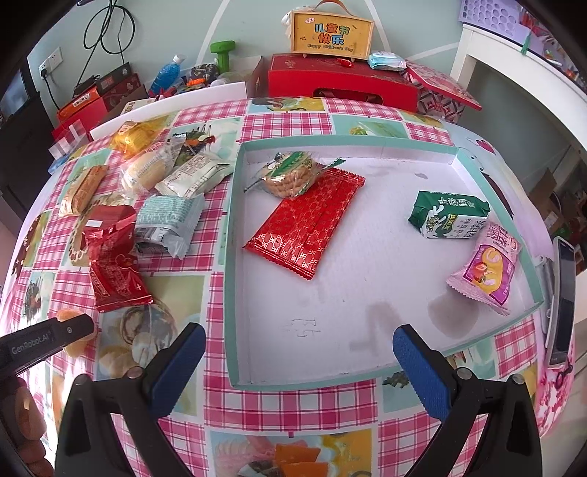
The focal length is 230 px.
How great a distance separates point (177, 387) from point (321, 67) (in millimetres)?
547

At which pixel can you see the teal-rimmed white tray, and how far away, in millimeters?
[234,257], 169 millimeters

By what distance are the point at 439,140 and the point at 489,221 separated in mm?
199

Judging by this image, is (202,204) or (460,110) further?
(460,110)

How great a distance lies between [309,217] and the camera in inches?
7.28

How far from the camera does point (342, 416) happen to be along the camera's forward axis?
4.99 inches

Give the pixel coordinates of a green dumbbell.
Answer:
(222, 51)

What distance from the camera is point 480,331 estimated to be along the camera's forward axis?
142 mm

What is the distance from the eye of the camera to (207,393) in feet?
0.432

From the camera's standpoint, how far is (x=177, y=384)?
0.069 meters

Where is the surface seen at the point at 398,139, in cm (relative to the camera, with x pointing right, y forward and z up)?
(12.2, 22.5, 14.4)

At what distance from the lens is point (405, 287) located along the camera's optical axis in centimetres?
16.5

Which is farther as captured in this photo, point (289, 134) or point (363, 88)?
point (363, 88)

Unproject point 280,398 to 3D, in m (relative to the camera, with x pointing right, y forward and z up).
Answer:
(-0.012, 0.134, -0.096)

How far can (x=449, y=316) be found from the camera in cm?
15.1

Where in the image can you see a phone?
(563, 300)

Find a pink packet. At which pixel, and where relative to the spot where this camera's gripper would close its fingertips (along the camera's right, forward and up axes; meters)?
(488, 267), offset (0.153, 0.005, 0.029)

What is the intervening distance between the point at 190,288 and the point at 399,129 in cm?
34.5

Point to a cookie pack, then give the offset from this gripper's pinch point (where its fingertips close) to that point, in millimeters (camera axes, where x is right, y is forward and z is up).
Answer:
(289, 176), offset (-8, 54, 107)

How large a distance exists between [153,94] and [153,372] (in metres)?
0.703

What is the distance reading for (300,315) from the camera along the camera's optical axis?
0.159 metres

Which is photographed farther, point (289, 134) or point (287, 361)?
point (289, 134)

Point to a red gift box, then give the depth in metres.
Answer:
(341, 80), 0.347 metres
